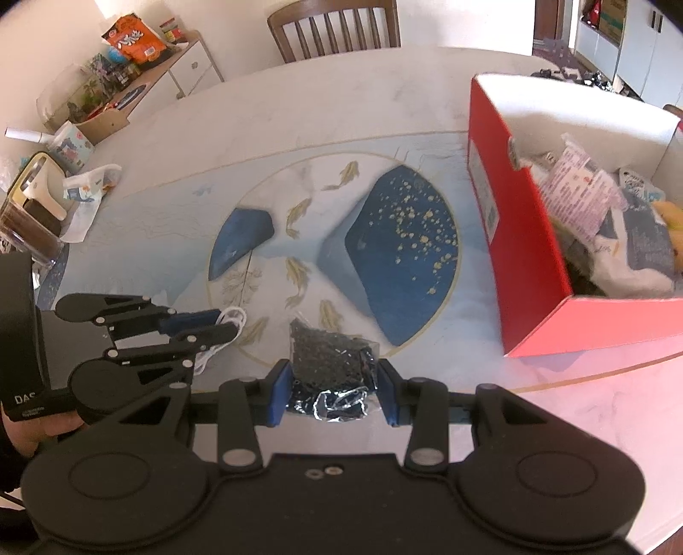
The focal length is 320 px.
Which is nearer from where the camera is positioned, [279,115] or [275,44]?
[279,115]

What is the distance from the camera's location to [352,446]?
0.684ft

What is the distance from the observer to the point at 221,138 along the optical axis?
16.47 inches

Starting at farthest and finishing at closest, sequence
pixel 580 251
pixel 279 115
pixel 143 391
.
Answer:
pixel 279 115 > pixel 580 251 > pixel 143 391

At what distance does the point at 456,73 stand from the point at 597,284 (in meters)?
0.394

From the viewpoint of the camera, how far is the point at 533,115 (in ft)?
0.718

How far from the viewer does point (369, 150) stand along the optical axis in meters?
0.333

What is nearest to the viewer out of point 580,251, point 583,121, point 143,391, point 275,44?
point 143,391

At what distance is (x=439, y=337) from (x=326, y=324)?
3.49 inches

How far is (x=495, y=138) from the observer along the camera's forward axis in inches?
7.39

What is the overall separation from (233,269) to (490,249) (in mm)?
237

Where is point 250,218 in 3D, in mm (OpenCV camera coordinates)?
(-90, -78, 325)

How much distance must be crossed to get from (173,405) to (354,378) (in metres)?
0.080

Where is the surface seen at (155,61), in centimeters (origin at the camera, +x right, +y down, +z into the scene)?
(-62.6, -80.1, 75.1)

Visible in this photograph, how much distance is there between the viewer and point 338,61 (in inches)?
18.11

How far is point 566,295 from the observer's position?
0.379 ft

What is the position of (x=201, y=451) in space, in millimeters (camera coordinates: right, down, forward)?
(-114, 136, 229)

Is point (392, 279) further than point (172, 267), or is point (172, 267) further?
point (172, 267)

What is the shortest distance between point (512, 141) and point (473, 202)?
0.112m

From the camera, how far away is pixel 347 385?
0.133 metres

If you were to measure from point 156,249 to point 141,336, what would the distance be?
0.371 feet

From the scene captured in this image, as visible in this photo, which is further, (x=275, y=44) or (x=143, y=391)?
(x=275, y=44)

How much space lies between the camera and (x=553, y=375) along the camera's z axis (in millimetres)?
193
